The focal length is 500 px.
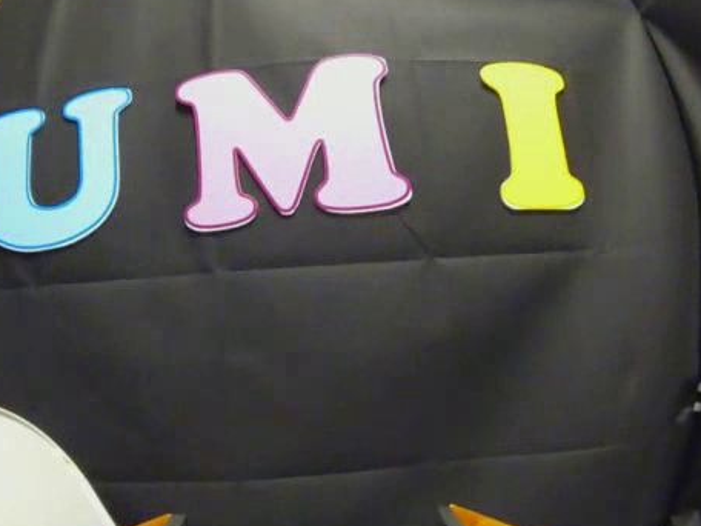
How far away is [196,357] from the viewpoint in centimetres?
73.3

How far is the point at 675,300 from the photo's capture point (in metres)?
0.805

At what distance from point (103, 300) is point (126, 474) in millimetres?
331

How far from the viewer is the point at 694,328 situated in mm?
802

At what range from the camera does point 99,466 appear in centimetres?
69.1

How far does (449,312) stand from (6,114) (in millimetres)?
909

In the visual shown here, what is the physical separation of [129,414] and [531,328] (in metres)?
0.667

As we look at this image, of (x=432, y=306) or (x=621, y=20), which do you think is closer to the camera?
(x=432, y=306)

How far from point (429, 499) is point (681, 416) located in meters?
0.532

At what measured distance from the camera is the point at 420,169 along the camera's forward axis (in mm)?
797

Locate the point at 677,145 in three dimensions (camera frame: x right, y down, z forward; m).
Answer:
(0.663, -0.290, 0.843)

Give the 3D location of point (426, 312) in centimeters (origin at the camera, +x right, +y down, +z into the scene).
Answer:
(11.9, 8.7, 77.1)

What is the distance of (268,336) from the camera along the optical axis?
0.747m

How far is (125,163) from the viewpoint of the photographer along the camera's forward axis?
769mm

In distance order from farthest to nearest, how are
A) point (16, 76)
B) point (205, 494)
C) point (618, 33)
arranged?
1. point (618, 33)
2. point (16, 76)
3. point (205, 494)

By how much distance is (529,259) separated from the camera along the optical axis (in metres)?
0.796

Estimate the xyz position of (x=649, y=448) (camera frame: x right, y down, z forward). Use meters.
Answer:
(0.576, 0.379, 0.770)

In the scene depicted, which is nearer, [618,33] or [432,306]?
[432,306]

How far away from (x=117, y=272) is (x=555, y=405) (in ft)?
2.499

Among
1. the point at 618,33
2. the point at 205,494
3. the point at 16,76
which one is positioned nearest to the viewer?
the point at 205,494

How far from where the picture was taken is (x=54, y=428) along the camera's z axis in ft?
2.271

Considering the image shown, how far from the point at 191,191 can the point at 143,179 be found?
88mm
